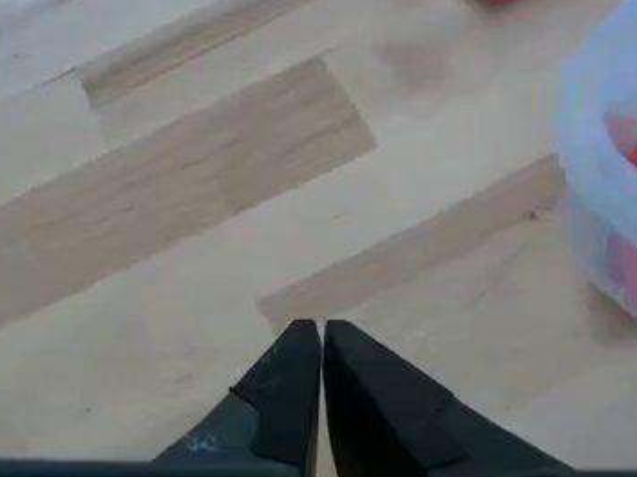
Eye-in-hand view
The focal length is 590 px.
further back: point 328,26 or point 9,295: Point 328,26
farther from lens, point 80,179 or point 581,454: Point 80,179
true distance point 361,280 to point 209,197: 6 centimetres
point 209,197 distance from viewpoint: 19 centimetres
depth reading for point 361,280: 18 centimetres
point 332,387 z distance from camera: 9 centimetres
